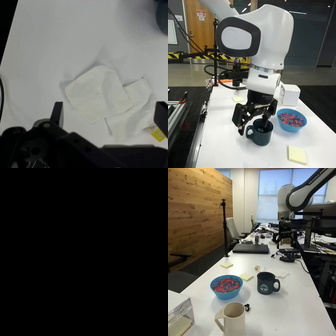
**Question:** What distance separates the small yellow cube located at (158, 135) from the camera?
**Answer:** approximately 39.2 cm

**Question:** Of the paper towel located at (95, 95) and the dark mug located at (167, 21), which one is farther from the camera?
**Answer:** the paper towel

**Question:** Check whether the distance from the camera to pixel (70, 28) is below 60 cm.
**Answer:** yes

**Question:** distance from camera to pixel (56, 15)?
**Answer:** approximately 34.1 cm

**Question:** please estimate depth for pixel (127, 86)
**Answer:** approximately 37.5 cm

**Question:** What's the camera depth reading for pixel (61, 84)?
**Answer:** approximately 38.9 cm

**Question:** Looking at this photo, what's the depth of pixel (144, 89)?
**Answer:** approximately 37.5 cm

